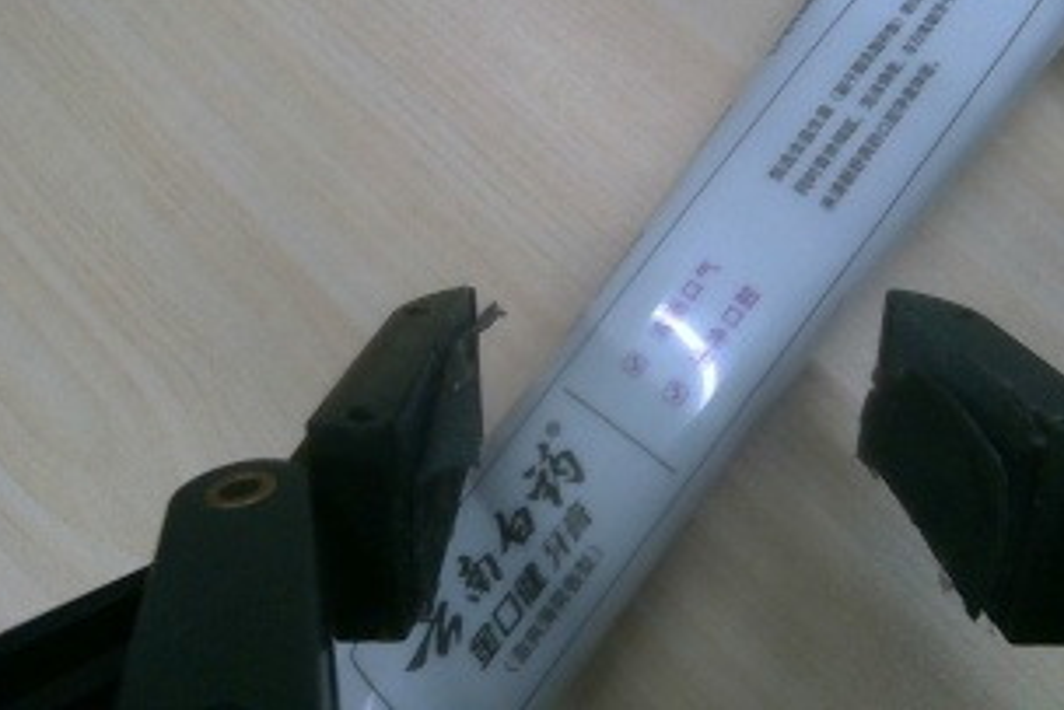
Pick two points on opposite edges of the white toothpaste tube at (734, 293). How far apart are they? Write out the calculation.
Actual size ≈ 2.9 cm
Endpoints: (649, 227), (806, 350)
Size in the image = sqrt((806 - 649)^2 + (350 - 227)^2) = 199 px
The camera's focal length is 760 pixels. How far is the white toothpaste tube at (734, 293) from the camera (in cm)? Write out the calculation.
Distance = focal length * actual size / size in the image = 760 * 2.9 / 199 = 11.1 cm
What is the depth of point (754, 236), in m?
0.106
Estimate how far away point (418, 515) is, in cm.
7.2
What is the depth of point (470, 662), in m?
0.094
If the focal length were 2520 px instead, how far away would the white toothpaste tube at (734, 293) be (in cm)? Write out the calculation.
Distance = focal length * actual size / size in the image = 2520 * 2.9 / 199 = 36.7 cm
